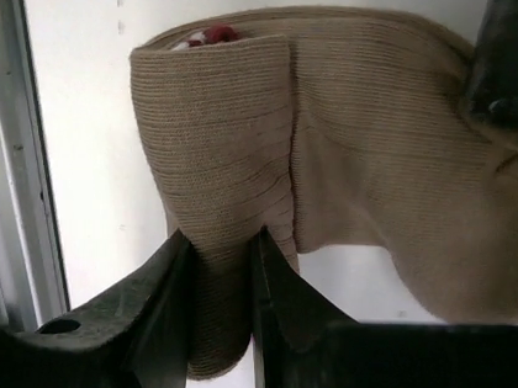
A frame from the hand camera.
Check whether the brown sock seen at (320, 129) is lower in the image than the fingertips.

no

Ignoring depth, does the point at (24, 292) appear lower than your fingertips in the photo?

yes

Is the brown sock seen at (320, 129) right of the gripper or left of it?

right

